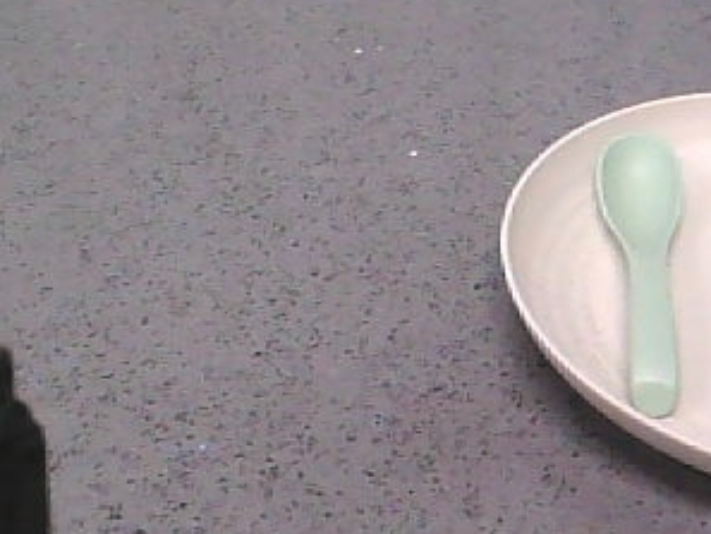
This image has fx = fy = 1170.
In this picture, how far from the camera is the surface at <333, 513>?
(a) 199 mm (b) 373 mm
b
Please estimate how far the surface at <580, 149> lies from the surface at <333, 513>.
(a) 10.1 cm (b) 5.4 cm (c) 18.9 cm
c
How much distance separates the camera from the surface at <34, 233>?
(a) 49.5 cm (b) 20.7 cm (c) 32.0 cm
a
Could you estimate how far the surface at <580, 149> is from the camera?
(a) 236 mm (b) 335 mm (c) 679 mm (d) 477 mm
d
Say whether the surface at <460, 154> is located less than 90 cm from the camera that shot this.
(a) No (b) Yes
b
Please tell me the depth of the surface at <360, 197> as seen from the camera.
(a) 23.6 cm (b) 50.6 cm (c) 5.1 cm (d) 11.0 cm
b
